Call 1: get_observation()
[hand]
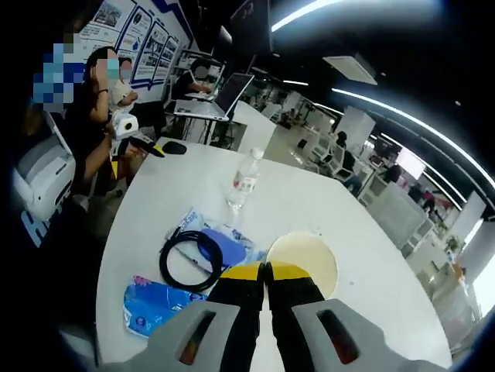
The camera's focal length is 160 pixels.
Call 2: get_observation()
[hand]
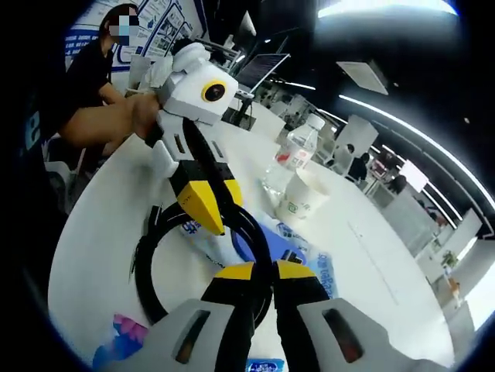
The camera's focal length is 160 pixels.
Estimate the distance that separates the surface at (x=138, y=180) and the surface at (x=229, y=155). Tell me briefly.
Straight line: 233mm.
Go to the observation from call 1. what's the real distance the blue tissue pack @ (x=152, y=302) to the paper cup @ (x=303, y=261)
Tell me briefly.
Just about 209mm.
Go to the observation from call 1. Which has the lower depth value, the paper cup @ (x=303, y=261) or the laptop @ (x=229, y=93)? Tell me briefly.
The nearer one is the paper cup.
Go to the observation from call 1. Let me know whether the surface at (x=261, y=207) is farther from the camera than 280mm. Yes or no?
Yes
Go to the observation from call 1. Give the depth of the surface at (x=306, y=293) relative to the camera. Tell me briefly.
Estimated at 69mm.
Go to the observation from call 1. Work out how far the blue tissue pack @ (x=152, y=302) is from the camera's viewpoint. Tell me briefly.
It's 144mm away.
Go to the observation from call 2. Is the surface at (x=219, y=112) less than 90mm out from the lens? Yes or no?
No
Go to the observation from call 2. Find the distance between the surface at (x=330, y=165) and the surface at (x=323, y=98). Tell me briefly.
I get 3073mm.
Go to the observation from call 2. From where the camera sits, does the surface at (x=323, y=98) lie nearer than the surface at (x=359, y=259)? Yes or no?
No
